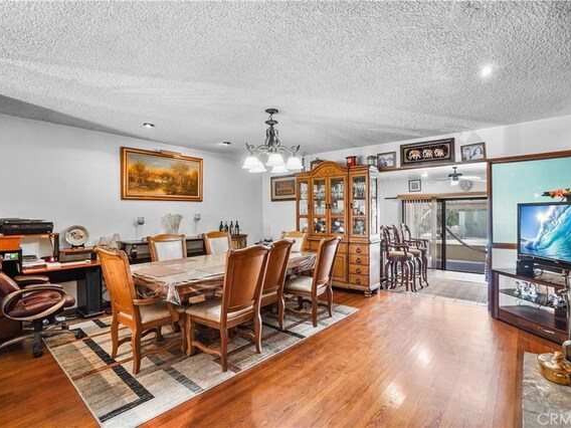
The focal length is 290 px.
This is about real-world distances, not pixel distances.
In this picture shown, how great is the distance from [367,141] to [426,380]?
11.3 feet

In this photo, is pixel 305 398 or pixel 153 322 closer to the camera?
pixel 305 398

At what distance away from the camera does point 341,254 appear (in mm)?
4761

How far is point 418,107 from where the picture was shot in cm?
308

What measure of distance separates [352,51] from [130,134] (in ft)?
11.5

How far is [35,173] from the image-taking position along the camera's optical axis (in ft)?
12.2

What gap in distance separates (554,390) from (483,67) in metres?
2.35

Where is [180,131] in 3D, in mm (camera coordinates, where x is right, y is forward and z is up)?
(-1430, 4118, 1138)

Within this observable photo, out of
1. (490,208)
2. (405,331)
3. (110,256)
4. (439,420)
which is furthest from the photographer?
(490,208)

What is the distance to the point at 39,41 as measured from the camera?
2.00m

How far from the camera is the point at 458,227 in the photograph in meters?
7.24

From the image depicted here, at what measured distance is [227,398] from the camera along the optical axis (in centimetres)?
206

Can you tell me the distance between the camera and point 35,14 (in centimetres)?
173

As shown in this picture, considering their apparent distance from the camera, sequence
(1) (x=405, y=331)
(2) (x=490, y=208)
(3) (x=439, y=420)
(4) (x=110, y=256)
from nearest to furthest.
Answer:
(3) (x=439, y=420) → (4) (x=110, y=256) → (1) (x=405, y=331) → (2) (x=490, y=208)

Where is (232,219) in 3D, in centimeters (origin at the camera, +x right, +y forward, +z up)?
(-103, 587, -11)

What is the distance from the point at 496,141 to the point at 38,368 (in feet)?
17.9

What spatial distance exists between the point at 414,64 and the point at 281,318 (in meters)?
2.63

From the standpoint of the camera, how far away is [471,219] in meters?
7.10

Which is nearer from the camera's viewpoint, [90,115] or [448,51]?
[448,51]

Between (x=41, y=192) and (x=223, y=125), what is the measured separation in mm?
2361

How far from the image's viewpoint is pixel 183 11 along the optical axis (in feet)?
5.50

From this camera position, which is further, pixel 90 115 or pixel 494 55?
pixel 90 115

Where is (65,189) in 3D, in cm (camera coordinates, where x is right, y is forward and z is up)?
(-282, 395, 32)
